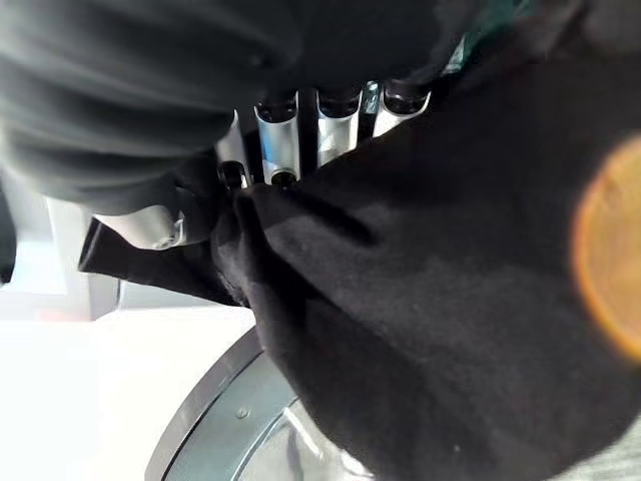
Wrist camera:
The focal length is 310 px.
> Estimate the camera's range to the spot at pixel 169,234. I need it in inches. No need to be exact. Just the number.
4
> Depth reading at the spot at pixel 544,214? I need it in inches. No need to be exact. Just the number.
3
> How far into the scene is the spot at pixel 542,17, counting from the camera? I need it in inches. No need to be exact. Just the number.
3
